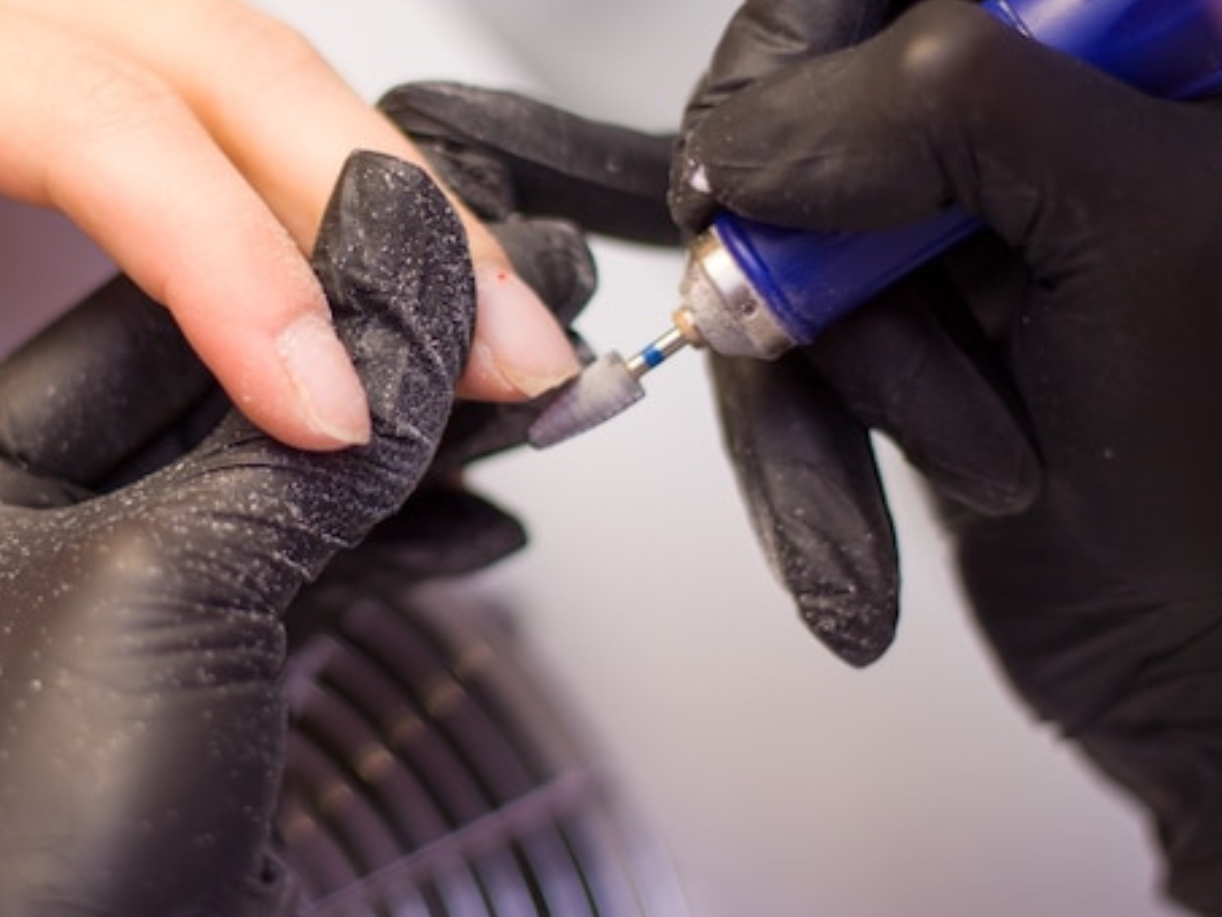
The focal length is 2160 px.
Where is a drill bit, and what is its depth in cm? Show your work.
Location: (600, 392)
Edges: (530, 440), (681, 333)
Span in pixels = sqrt((681 - 530)^2 + (440 - 333)^2) = 185 px
True span ≈ 2.3 cm
Depth = focal length * true span / span in pixels = 2160 * 2.3 / 185 = 26.9 cm
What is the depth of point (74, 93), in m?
0.271
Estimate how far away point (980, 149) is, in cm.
24.3
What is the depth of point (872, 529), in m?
0.272
